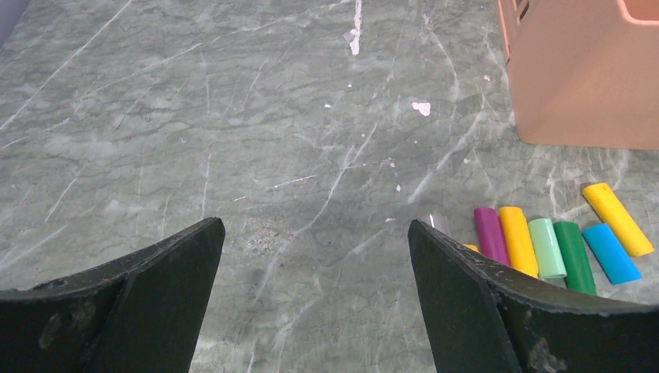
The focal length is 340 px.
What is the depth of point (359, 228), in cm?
19.1
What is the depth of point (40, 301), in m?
0.059
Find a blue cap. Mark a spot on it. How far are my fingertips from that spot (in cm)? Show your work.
Where the fingertips would meet: at (314, 228), depth ~ 14.9 cm
Blue cap: at (618, 267), depth ~ 16.9 cm
Forward = object depth - fingertip depth = 16.9 - 14.9 = 2.0 cm
Right of the fingertips ~ 15.4 cm
Down from the fingertips ~ 2.3 cm
Distance = sqrt(forward**2 + right**2 + down**2) = sqrt(2.0**2 + 15.4**2 + 2.3**2) = 15.7 cm
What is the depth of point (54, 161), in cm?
21.7
